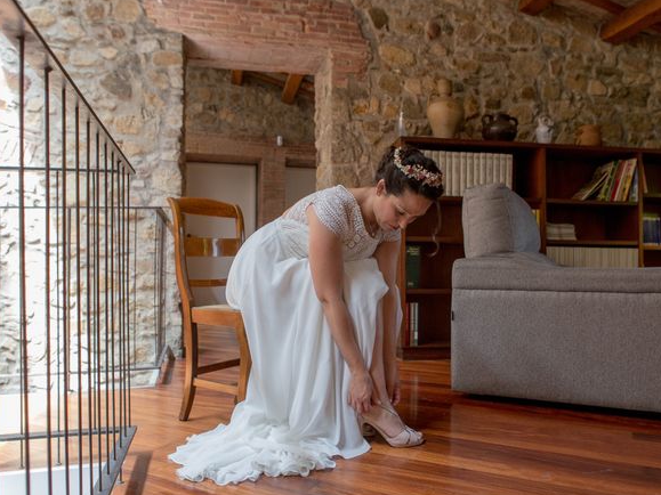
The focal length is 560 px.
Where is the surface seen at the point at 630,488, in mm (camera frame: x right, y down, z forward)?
(819, 658, 1515)

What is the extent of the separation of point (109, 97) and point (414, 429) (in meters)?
3.05

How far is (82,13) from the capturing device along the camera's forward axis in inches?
151

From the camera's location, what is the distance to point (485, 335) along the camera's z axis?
2.48 m

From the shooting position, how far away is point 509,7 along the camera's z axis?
4.37 meters

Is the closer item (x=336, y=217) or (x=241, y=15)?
(x=336, y=217)

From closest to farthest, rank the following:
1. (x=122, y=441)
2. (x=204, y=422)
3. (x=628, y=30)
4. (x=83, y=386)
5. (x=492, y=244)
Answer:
1. (x=122, y=441)
2. (x=204, y=422)
3. (x=492, y=244)
4. (x=83, y=386)
5. (x=628, y=30)

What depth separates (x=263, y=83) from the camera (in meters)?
7.00

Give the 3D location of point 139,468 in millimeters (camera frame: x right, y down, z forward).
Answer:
(-568, 659, 1672)

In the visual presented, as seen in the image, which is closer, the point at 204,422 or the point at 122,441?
the point at 122,441

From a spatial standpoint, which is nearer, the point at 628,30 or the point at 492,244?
the point at 492,244

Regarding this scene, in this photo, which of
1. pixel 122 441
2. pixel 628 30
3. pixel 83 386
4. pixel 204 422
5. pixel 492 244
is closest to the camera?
pixel 122 441

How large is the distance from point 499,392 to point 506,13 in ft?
10.4

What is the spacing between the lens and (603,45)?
14.7 feet

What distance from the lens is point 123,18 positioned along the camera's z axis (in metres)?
3.85

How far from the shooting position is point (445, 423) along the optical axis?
7.11 feet

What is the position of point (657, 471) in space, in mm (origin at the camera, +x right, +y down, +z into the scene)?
(976, 670, 1660)

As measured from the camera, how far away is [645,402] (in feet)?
7.30

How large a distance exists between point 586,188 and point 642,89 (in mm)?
1128

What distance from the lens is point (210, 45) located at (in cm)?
395

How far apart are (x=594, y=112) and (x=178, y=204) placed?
3591 millimetres

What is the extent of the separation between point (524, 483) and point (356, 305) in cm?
72

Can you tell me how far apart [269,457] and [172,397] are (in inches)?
43.0
